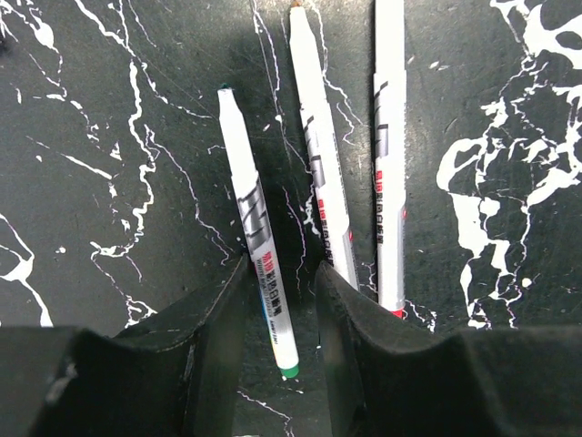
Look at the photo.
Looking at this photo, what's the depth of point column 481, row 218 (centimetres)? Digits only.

14.0

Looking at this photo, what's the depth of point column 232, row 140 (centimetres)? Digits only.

12.0

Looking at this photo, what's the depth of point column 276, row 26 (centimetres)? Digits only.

11.2

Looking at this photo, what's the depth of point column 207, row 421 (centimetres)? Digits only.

7.9

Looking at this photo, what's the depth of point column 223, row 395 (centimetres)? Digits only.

9.6

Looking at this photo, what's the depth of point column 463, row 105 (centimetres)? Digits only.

12.2

